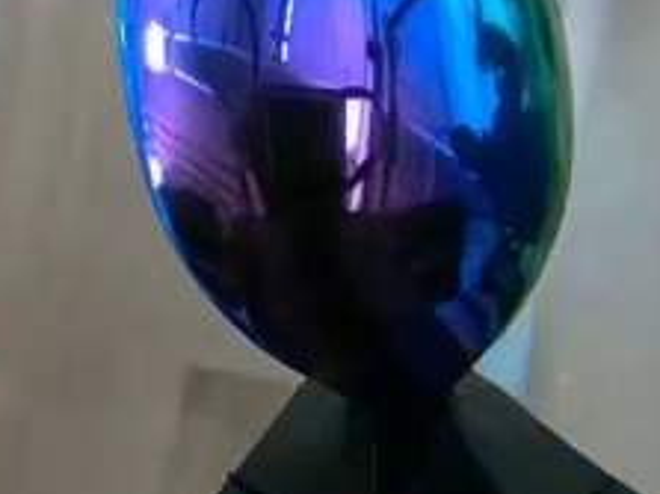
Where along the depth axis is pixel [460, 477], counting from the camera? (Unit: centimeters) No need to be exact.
8
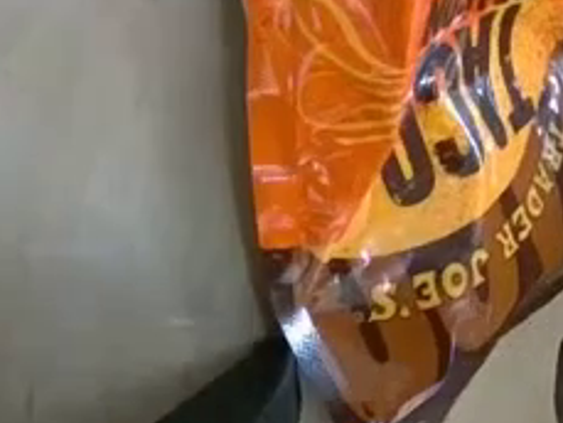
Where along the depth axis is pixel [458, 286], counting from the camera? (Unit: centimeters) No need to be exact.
10
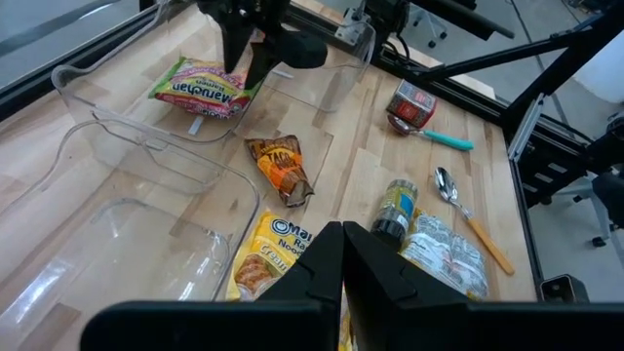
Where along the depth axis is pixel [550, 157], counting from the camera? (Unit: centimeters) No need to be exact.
74
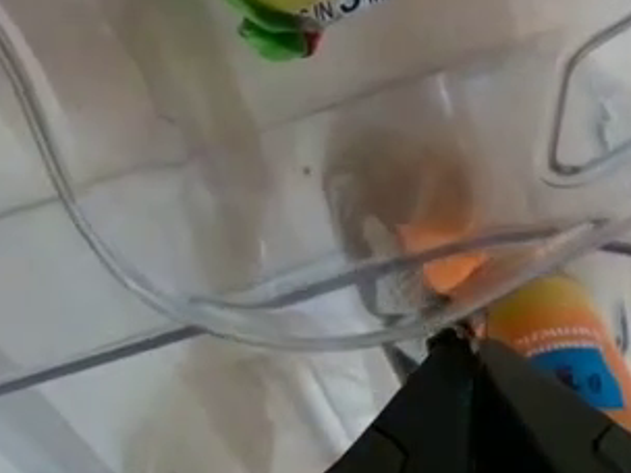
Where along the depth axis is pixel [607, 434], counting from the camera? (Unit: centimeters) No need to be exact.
7
